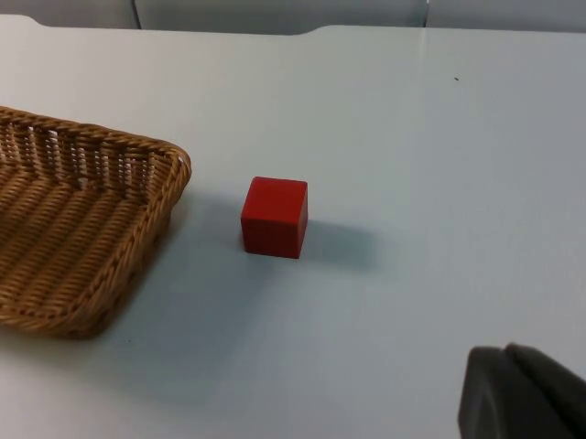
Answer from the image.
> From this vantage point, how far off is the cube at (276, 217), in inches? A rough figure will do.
roughly 18 in
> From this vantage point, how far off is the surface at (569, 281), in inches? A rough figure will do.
roughly 19 in
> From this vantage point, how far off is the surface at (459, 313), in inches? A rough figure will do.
roughly 18 in
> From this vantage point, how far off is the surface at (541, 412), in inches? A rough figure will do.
roughly 4 in
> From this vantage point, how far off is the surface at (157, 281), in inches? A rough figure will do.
roughly 19 in
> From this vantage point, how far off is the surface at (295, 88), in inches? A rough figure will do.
roughly 26 in
